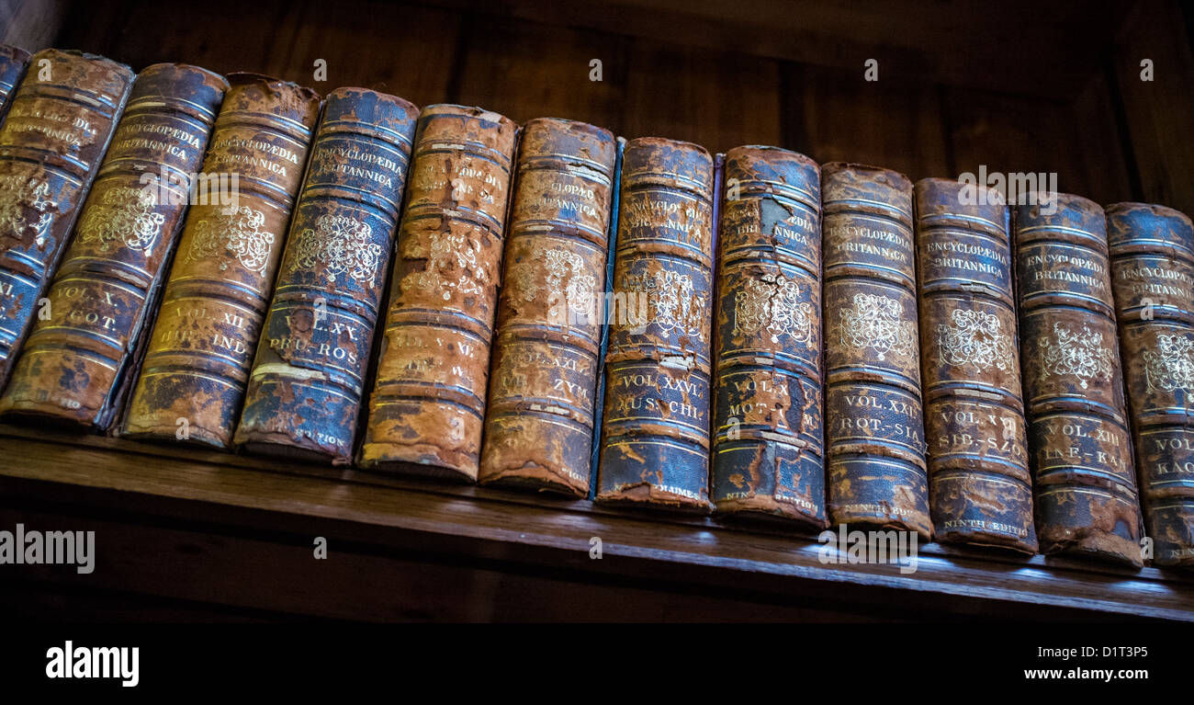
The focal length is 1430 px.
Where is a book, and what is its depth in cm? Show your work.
Position in the image: (768, 339)
Edges: (768, 150), (768, 515)
Apparent size = 515 - 150 = 365 px
Physical size: about 28.0 cm
Distance = focal length * physical size / apparent size = 1430 * 28.0 / 365 = 109.7 cm
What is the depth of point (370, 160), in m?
1.113
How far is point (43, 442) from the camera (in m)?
1.029
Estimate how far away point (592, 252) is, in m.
1.111
